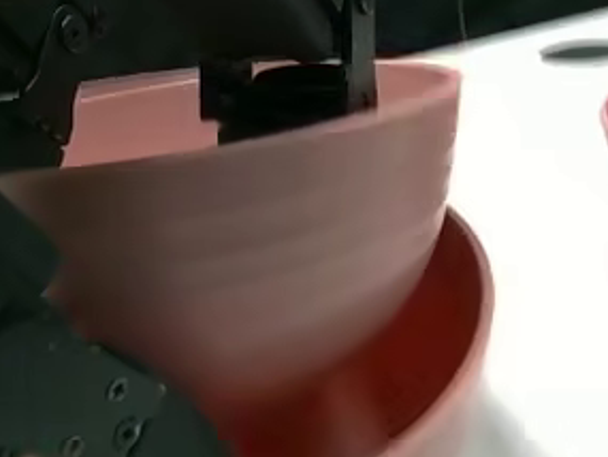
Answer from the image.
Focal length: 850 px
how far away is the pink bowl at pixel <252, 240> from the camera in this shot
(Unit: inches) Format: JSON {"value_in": 4.9}
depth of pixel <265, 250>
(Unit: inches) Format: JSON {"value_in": 5.0}
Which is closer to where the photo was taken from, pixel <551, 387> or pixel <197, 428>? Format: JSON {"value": "pixel <197, 428>"}
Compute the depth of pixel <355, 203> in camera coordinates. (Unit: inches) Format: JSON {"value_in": 5.2}
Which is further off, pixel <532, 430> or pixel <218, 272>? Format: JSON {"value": "pixel <532, 430>"}
